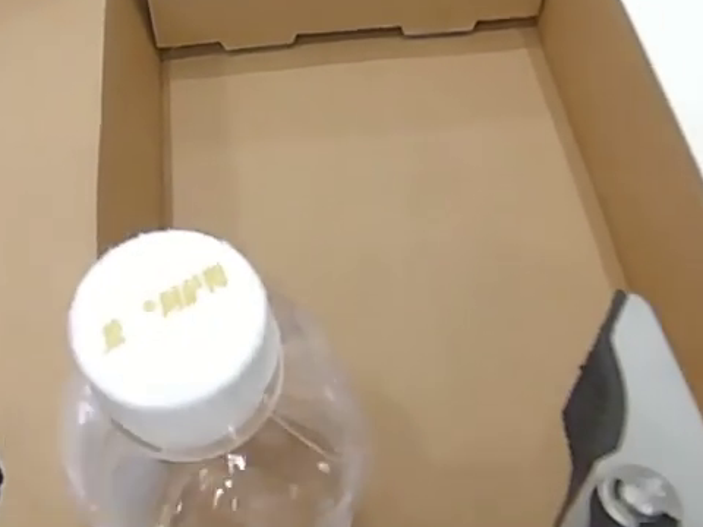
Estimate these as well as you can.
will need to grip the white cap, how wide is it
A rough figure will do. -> 3 centimetres
